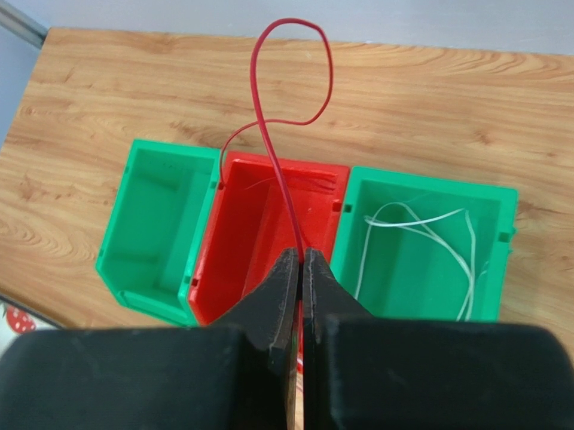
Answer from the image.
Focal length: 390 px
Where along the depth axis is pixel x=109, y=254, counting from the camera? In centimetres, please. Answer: Roughly 39.7 centimeters
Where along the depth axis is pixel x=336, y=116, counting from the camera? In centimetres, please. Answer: Roughly 41.0 centimeters
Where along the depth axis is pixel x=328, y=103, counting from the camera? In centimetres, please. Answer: Roughly 41.9 centimeters
